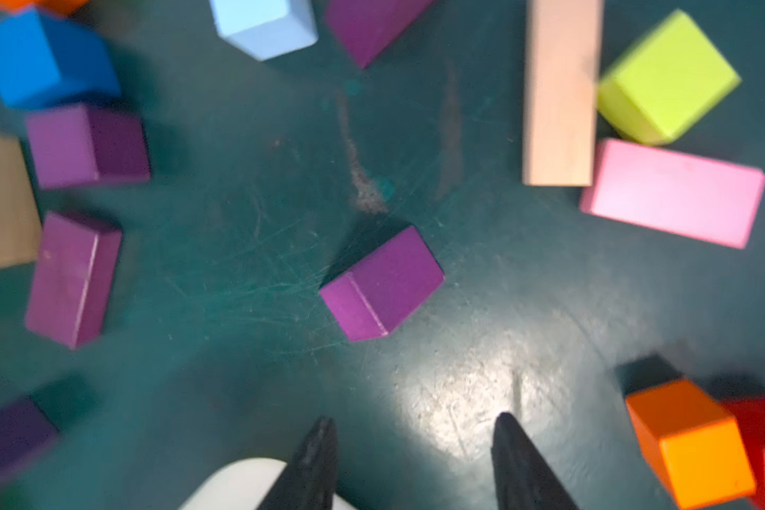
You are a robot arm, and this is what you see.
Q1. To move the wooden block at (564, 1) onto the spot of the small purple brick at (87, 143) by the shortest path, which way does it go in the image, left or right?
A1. left

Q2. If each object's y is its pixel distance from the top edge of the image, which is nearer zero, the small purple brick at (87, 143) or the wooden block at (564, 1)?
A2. the wooden block

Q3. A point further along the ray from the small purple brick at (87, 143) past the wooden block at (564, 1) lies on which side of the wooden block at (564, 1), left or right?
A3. right

